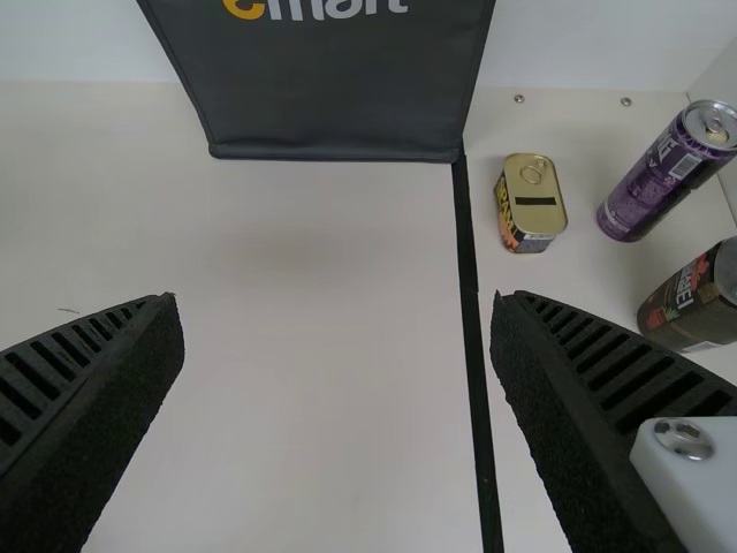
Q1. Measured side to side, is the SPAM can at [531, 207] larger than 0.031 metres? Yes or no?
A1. yes

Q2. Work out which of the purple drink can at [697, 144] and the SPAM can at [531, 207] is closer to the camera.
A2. the purple drink can

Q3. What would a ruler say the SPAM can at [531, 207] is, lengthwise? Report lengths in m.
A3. about 0.109 metres

